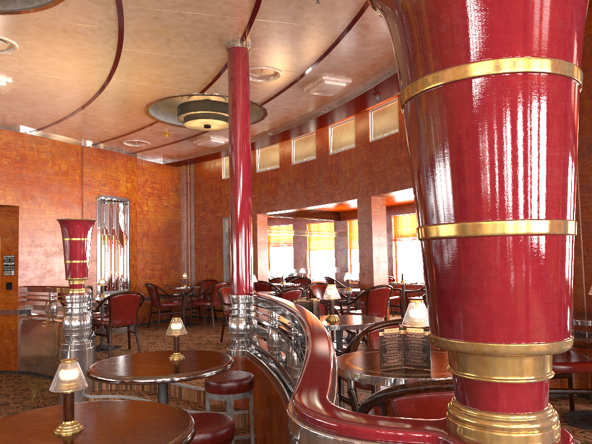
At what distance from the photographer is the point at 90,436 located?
177 cm

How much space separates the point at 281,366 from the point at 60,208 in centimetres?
616

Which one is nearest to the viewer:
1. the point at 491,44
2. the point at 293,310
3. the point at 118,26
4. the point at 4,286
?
the point at 491,44

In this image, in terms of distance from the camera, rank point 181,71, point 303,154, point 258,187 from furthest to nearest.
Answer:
point 258,187 > point 303,154 > point 181,71

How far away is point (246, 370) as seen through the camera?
448 cm

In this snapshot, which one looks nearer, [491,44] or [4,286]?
[491,44]

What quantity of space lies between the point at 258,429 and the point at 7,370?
518 centimetres

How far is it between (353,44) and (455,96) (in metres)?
4.46

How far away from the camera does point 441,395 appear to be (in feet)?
4.61

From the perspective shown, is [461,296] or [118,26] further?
[118,26]

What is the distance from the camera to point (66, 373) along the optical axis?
5.95 ft

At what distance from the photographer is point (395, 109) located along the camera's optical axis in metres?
7.01

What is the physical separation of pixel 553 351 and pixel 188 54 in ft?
16.2

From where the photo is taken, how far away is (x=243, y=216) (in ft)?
15.3

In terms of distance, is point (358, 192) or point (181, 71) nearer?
point (181, 71)

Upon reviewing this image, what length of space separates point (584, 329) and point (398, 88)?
3328 mm

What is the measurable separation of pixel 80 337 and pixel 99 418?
3496 millimetres

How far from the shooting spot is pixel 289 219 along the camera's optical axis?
34.7ft

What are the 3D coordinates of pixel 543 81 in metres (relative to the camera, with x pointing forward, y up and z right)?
(0.73, 0.21, 0.35)

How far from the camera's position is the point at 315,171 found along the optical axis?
8.56m

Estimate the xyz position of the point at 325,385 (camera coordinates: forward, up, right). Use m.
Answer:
(1.14, -0.35, 0.07)

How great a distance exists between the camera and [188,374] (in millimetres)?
2749

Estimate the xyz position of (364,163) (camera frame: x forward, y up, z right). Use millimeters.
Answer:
(7536, 967, 1007)
